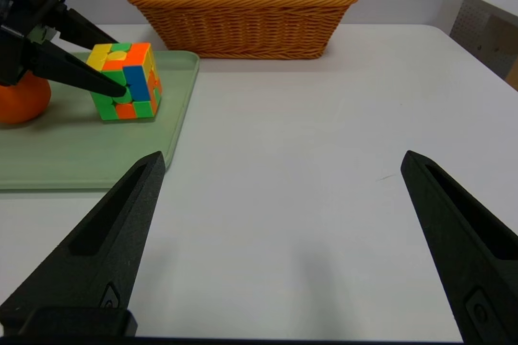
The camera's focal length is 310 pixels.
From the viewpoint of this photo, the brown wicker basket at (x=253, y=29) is 40.8 centimeters away.
